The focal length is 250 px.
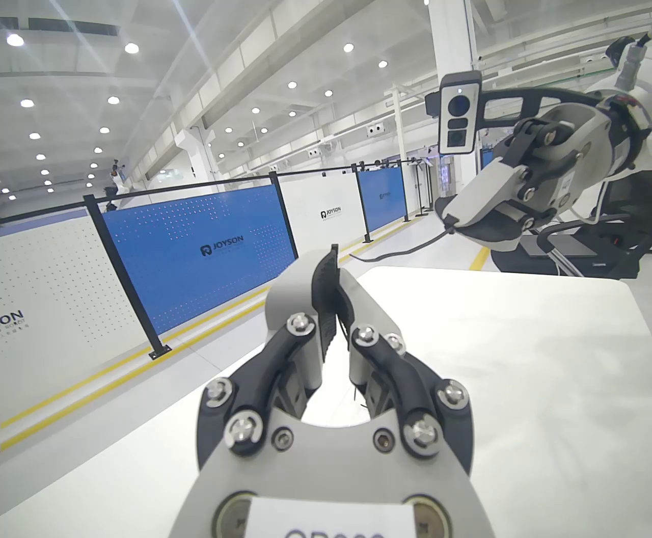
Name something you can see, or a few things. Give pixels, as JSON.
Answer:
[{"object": "zip tie", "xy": [408, 251]}]

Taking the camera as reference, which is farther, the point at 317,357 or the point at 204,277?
the point at 204,277

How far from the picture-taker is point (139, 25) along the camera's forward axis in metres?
2.741

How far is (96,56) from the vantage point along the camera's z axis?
9.427 feet

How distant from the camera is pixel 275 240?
257.2 centimetres

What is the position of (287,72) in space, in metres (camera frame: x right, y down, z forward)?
(-0.815, -3.695, 4.409)

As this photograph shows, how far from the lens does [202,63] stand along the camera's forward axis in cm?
372.3

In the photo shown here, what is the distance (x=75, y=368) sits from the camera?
148.2cm

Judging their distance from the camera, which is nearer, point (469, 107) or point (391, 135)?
point (469, 107)

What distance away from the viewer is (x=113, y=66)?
3.146m

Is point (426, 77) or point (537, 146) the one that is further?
point (426, 77)

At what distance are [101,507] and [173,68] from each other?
208.53 inches

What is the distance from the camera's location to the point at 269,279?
253.8 cm

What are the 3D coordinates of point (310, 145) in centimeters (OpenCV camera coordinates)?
(-43.6, -281.6, 547.3)

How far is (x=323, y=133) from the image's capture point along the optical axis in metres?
5.404

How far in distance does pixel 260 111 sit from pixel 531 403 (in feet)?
20.466

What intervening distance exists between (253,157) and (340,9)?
3.234m

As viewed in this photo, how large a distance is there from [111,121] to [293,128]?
3463mm
